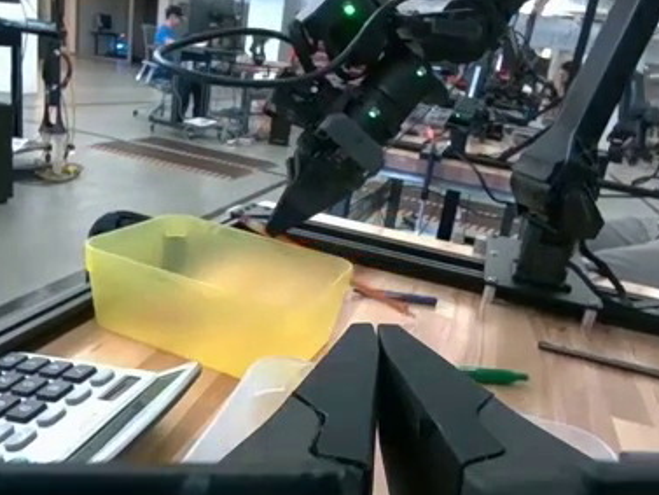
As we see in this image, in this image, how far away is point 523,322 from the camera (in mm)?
578

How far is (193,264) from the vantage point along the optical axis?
0.537 m

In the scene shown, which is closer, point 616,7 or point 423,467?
point 423,467

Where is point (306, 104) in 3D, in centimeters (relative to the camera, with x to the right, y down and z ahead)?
(-1.9, -12.4, 49.3)

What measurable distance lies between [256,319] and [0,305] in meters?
2.254

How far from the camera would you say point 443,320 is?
1.818 ft

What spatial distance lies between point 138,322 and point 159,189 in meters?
3.874

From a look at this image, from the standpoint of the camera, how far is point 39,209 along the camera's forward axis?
336.1 cm

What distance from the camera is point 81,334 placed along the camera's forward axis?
42.8 cm

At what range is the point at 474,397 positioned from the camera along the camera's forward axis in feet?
0.239

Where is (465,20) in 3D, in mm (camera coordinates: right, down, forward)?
(116, -193, 481)

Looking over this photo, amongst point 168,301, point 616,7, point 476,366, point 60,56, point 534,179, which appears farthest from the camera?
point 60,56

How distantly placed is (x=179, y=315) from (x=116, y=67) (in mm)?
5504

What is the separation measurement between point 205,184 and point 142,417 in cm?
425.0

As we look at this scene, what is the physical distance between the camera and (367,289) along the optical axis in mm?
596

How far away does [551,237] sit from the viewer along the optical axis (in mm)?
620

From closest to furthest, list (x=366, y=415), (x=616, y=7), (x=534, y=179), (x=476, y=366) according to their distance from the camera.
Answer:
(x=366, y=415) < (x=476, y=366) < (x=616, y=7) < (x=534, y=179)

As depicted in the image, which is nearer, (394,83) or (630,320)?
(394,83)

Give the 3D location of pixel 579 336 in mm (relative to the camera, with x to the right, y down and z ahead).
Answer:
(250, 89, 562)

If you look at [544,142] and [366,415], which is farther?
[544,142]

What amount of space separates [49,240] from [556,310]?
9.568 feet

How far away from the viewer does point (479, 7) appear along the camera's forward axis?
0.485 metres

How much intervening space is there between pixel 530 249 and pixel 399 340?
1.886 feet
